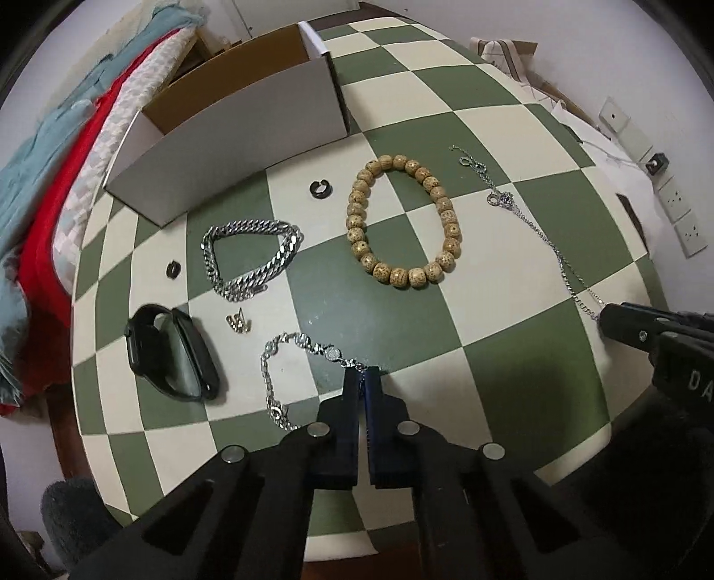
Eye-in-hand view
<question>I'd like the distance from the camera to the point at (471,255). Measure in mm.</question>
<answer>Depth: 135 mm.</answer>
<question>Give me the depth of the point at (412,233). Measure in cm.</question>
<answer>14.4 cm.</answer>
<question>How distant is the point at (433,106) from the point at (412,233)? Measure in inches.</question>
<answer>Approximately 4.8 in.</answer>
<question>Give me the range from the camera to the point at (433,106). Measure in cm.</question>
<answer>Maybe 16.8 cm.</answer>
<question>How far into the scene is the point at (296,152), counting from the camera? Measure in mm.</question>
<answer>About 170 mm from the camera.</answer>
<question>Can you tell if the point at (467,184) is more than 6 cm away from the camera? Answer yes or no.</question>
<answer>yes</answer>
